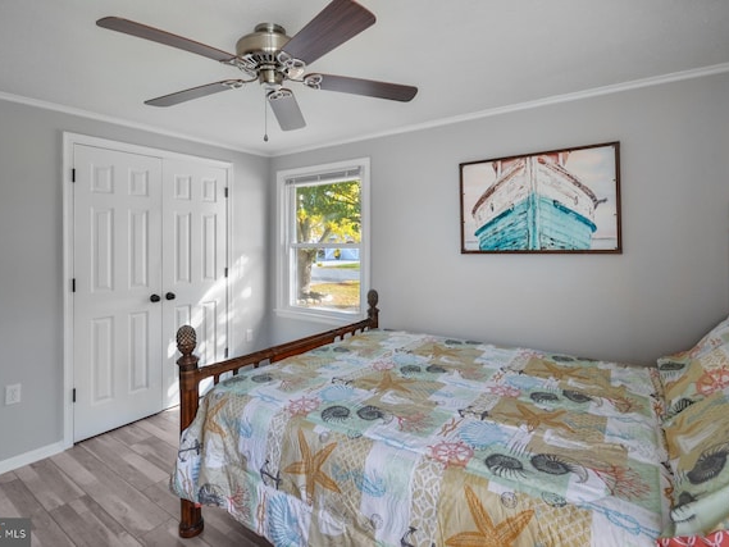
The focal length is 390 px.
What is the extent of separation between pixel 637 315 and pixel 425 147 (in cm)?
182

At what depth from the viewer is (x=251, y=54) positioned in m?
1.54

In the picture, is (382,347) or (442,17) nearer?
(442,17)

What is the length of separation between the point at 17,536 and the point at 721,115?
414 centimetres

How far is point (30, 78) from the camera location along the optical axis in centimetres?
213

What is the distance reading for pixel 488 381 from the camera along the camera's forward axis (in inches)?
75.8

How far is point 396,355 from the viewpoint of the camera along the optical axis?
2363 millimetres

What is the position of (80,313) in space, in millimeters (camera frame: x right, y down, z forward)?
(-2011, 280, 2706)

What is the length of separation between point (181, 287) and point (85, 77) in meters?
1.69

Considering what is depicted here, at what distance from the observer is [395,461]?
1.24 metres

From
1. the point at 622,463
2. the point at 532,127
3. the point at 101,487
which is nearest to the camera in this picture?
the point at 622,463

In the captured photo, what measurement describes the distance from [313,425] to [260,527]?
47cm

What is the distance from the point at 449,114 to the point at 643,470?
2.43 meters

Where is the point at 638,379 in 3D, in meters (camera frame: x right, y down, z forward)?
(1.31, 0.51, 1.92)

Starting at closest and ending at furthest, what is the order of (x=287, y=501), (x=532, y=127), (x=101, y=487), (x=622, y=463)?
(x=622, y=463) < (x=287, y=501) < (x=101, y=487) < (x=532, y=127)

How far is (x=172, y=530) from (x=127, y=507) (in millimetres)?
353

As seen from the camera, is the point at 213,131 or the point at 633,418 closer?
the point at 633,418

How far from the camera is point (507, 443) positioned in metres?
1.31

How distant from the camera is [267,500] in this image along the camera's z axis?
58.9 inches

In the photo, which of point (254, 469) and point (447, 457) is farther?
point (254, 469)

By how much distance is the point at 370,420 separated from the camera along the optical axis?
1.47 meters

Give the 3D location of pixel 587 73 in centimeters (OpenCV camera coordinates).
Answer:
(123, -111, 221)

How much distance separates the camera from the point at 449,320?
302cm
